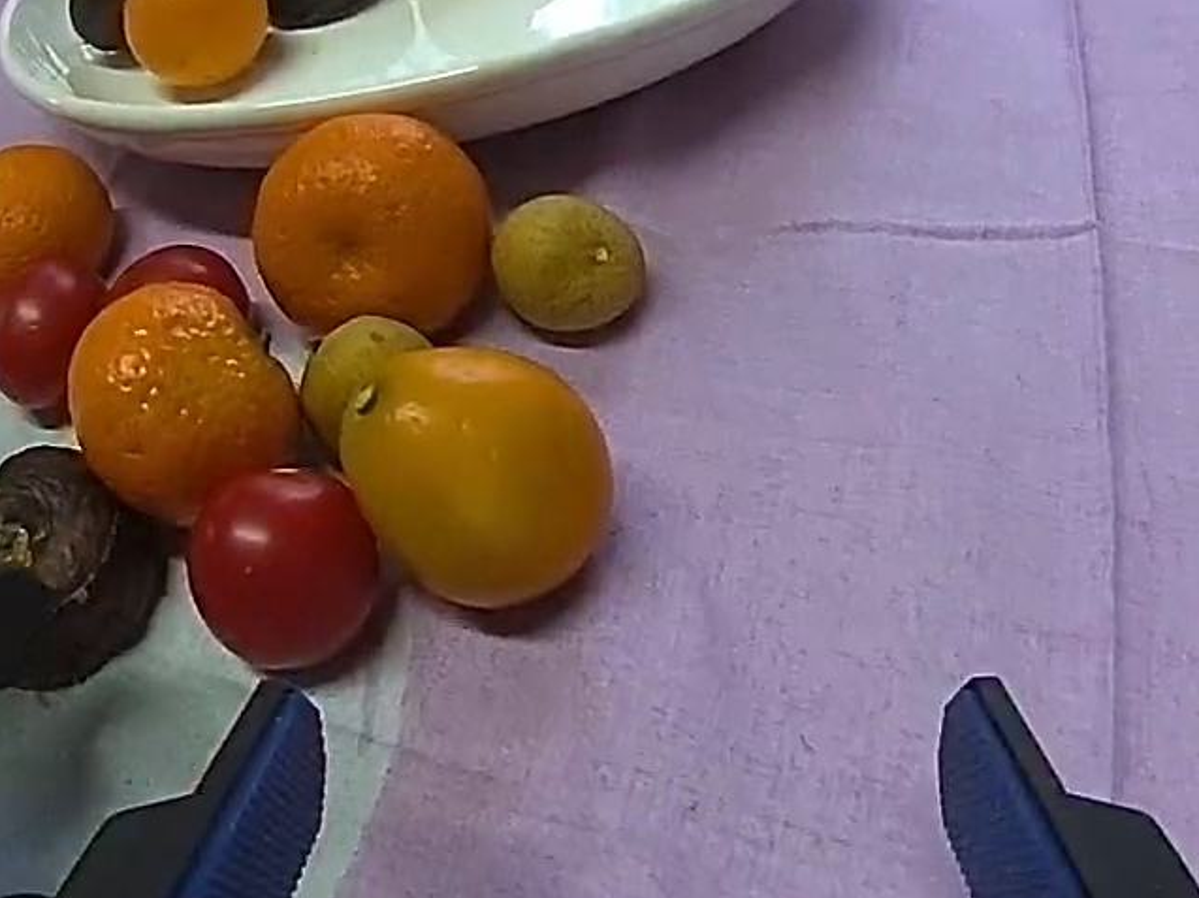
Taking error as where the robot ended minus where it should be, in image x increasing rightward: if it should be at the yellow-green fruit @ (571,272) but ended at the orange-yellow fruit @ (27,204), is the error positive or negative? negative
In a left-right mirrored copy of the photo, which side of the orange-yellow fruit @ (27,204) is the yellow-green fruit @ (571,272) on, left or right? left
